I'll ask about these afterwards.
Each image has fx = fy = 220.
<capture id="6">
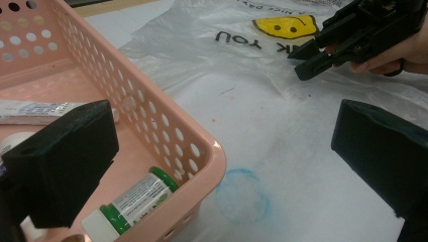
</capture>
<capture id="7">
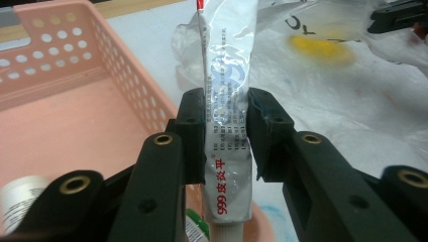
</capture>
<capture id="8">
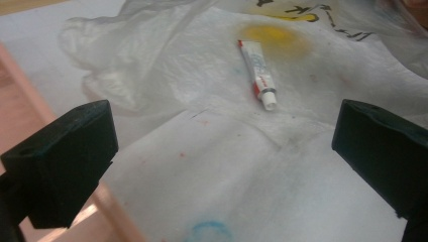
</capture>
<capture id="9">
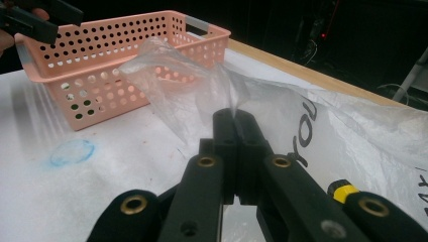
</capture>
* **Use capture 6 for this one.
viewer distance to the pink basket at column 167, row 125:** 143 millimetres.
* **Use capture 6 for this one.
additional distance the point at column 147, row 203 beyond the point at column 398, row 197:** 72 millimetres.
